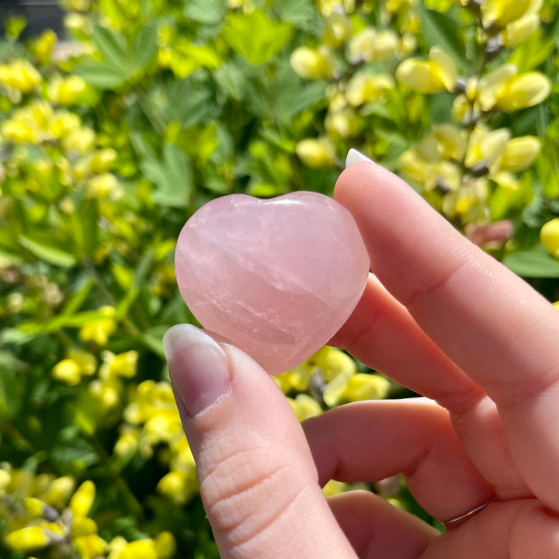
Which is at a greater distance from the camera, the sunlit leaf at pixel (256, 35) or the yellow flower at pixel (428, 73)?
It would be the sunlit leaf.
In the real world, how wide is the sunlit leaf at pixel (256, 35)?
Something like 3.2 centimetres.
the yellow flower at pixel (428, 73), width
It measures about 1.7 centimetres.
